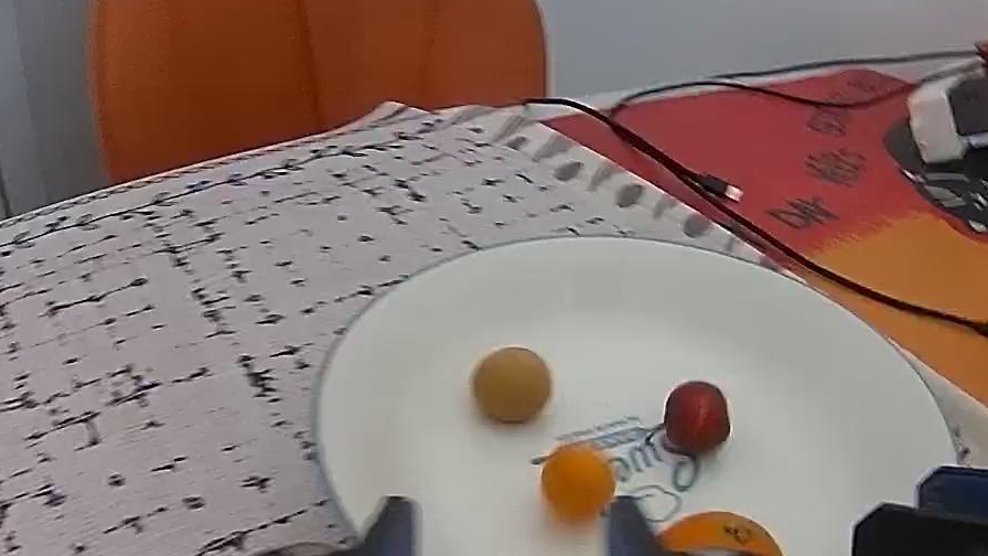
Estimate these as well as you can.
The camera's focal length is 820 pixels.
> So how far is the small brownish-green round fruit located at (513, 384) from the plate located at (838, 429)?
4.6 in
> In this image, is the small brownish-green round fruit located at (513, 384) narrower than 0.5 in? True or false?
False
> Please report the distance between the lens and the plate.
10.9 in
